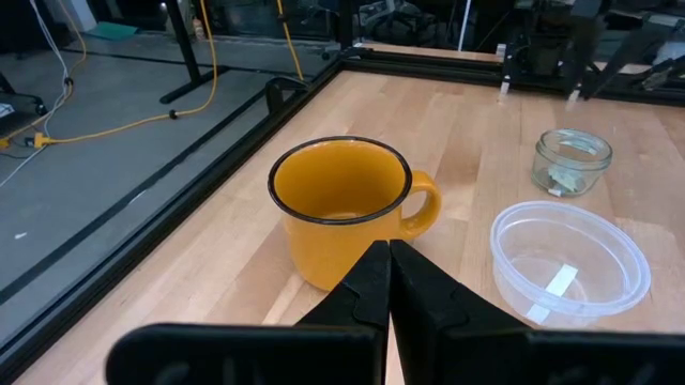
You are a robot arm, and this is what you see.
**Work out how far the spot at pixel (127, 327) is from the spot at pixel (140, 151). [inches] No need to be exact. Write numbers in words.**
eighty-three inches

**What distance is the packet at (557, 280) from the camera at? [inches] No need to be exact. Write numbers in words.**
twelve inches

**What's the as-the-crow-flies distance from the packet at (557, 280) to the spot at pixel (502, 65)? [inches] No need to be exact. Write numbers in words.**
nineteen inches

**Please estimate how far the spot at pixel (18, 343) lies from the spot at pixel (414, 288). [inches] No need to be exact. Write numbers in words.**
thirteen inches

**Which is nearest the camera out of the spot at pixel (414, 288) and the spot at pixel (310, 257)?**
the spot at pixel (414, 288)

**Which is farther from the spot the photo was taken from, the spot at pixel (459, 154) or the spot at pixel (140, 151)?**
the spot at pixel (140, 151)

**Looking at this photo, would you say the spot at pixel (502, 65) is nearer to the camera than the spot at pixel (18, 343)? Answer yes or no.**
no

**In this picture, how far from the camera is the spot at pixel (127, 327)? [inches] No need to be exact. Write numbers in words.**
eleven inches

